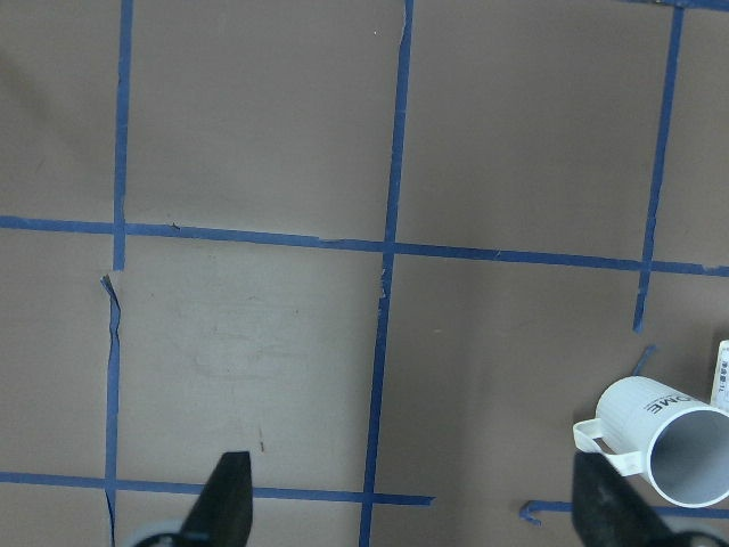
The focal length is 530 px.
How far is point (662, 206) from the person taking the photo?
490 mm

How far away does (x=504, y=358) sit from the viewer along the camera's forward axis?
498mm

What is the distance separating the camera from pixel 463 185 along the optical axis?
0.481 meters

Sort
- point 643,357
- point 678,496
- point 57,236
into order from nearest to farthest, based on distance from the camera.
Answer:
1. point 678,496
2. point 57,236
3. point 643,357

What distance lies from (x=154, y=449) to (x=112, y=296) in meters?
0.148

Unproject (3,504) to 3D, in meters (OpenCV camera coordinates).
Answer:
(-0.341, 0.215, 0.492)

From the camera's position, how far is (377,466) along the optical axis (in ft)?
1.651

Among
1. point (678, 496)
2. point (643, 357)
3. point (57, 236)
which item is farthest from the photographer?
point (643, 357)

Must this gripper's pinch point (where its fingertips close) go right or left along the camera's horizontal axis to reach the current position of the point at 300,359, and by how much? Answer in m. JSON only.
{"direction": "left", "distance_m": 0.075}

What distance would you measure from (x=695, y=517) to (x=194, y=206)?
1.867 ft

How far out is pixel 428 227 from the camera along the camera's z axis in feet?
1.587

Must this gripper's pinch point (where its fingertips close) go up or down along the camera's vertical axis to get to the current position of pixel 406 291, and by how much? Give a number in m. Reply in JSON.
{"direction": "up", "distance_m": 0.043}

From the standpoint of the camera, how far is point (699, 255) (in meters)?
0.496

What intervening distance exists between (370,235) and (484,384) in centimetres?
17.7

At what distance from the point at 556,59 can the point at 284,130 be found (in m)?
0.252

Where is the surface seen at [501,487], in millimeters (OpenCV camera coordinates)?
(129, 204, 510)

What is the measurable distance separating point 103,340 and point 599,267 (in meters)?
0.463

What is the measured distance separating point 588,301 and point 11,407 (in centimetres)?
54.3

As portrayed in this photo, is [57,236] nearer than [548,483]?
Yes

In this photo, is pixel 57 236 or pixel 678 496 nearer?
pixel 678 496

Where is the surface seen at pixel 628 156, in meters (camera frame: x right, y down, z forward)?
(0.239, -0.109, 0.484)

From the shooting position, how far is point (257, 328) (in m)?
0.486

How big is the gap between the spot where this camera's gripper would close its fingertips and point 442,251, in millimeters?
340

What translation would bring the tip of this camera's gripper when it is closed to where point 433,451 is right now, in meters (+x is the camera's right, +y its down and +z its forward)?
(0.050, 0.111, 0.344)

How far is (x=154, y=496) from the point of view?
0.497 metres

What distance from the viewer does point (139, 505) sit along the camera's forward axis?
1.633ft
